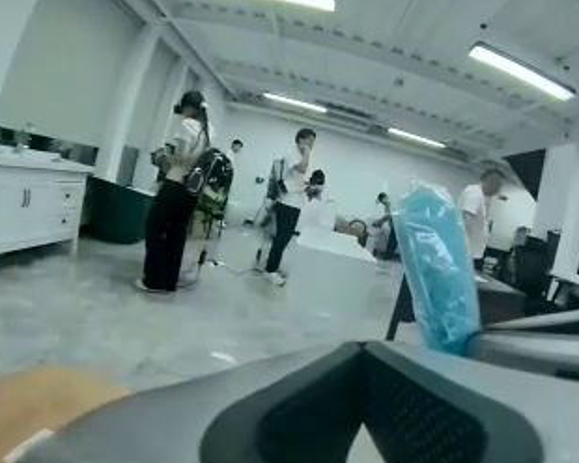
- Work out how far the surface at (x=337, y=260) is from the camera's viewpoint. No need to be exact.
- 238 centimetres
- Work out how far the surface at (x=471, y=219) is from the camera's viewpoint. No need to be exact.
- 197 centimetres
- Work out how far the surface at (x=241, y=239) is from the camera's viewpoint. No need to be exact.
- 461 centimetres
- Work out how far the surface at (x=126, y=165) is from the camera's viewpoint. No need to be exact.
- 374 centimetres
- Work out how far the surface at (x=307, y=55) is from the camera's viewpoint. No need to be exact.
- 337 centimetres
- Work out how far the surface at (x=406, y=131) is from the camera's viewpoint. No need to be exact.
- 430 centimetres
